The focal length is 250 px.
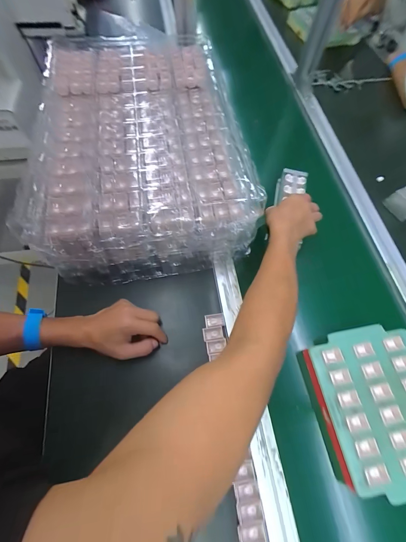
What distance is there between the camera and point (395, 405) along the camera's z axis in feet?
1.25

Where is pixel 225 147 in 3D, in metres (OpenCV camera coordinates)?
(0.041, -0.222, 0.443)

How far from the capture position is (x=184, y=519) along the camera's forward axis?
0.484 feet

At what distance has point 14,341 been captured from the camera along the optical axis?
35.9cm

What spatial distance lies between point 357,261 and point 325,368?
598 millimetres

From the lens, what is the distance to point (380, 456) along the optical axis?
0.35 meters

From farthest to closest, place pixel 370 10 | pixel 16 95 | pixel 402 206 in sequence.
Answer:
pixel 370 10, pixel 16 95, pixel 402 206

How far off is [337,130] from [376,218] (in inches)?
15.93

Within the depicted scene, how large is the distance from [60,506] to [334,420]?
37.0 centimetres

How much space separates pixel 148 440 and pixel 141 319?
220mm

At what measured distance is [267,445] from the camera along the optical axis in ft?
1.21

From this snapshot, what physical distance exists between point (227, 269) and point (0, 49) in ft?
2.35

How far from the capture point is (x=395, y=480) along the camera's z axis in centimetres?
34.3

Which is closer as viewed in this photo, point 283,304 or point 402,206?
point 283,304

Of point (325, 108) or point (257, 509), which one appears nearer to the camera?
point (257, 509)

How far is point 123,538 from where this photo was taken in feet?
0.44

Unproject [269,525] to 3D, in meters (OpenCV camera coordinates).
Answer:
(0.089, 0.342, 0.332)

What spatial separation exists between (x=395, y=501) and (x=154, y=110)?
29.40 inches

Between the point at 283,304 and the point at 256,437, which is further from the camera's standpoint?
the point at 256,437

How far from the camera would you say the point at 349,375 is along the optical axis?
1.310 feet

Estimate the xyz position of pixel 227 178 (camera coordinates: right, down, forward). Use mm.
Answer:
(41, -157, 419)

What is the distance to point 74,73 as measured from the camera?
0.51 m

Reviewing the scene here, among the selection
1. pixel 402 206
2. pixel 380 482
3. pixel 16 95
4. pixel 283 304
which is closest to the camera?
pixel 283 304
